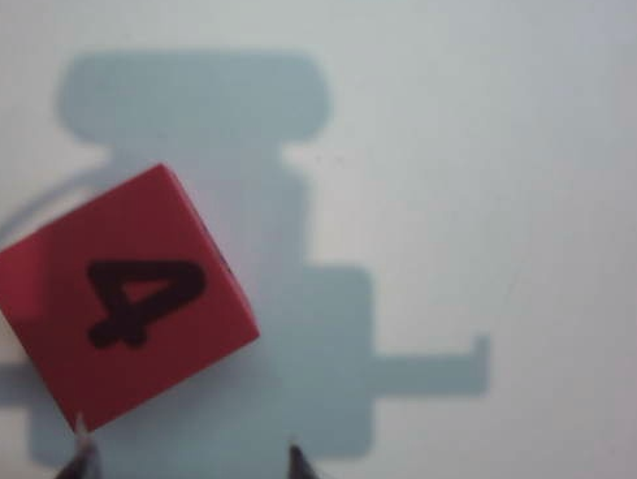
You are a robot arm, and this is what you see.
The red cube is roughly 52 millimeters across.
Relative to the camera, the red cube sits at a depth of 144 millimeters.
